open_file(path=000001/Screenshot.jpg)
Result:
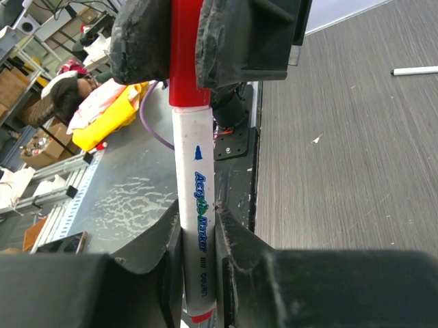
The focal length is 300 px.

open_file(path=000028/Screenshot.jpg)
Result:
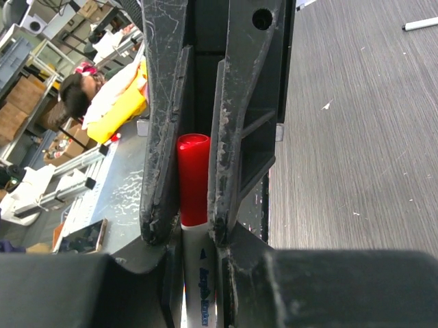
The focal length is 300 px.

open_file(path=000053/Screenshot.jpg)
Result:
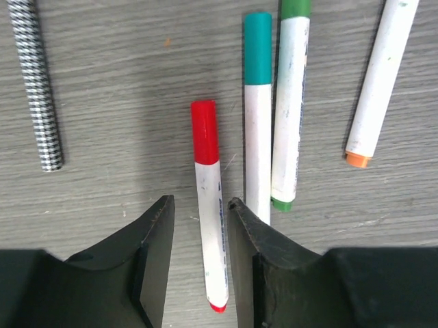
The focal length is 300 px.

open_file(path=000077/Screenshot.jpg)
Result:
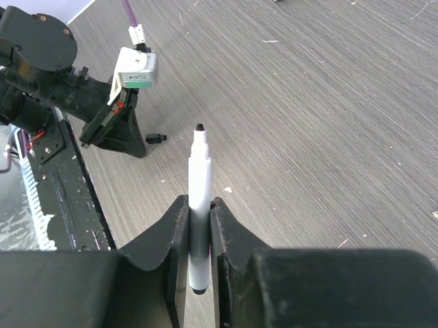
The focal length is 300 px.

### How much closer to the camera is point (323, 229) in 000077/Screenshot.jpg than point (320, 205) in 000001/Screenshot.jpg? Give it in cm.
7.0

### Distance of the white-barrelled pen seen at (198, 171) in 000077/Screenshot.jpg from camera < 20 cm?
Yes

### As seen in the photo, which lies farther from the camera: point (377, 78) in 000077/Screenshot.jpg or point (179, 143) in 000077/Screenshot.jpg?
point (179, 143) in 000077/Screenshot.jpg

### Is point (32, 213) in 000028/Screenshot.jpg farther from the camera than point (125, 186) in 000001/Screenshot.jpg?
Yes

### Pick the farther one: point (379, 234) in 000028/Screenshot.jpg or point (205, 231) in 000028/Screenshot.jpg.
point (379, 234) in 000028/Screenshot.jpg

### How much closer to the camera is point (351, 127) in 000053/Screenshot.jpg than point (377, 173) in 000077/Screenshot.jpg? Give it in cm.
19.2

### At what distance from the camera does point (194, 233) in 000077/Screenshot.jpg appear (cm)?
12.5

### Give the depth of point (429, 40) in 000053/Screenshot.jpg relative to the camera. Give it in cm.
14.5

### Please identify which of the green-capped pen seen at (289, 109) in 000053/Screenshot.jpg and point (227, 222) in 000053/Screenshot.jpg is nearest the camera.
green-capped pen seen at (289, 109) in 000053/Screenshot.jpg

